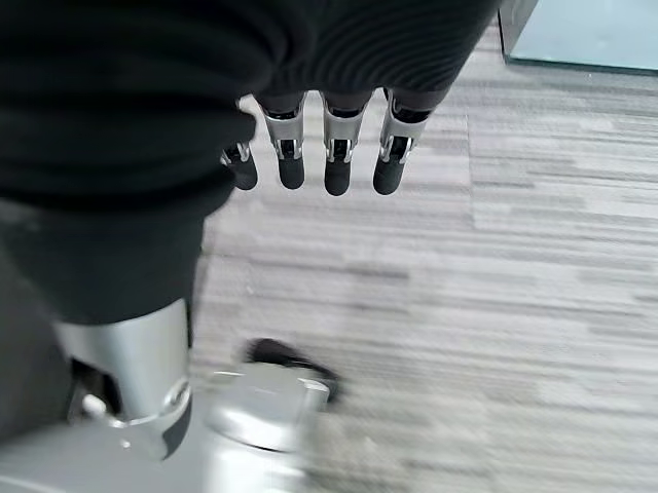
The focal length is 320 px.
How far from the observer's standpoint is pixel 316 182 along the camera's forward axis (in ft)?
2.376

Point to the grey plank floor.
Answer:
(514, 268)

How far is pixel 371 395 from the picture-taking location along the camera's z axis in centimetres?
56.4

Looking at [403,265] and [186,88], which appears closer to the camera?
[186,88]

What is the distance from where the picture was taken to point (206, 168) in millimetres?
66

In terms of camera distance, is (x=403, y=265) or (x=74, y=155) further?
(x=403, y=265)

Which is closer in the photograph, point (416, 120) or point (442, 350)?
point (416, 120)

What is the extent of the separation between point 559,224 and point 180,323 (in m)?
0.767

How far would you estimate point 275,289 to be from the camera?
0.647 m

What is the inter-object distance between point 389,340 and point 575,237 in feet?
1.365

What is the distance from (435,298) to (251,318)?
35.3 centimetres

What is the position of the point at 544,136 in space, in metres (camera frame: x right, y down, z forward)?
(0.505, -0.279, 0.714)

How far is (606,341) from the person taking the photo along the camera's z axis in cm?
56.0

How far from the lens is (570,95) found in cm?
74.6

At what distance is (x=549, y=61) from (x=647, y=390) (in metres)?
0.732

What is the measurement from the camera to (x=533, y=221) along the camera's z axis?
0.648 m

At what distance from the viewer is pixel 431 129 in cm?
74.5

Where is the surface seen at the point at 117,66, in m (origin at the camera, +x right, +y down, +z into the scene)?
(-0.028, -0.028, 0.046)
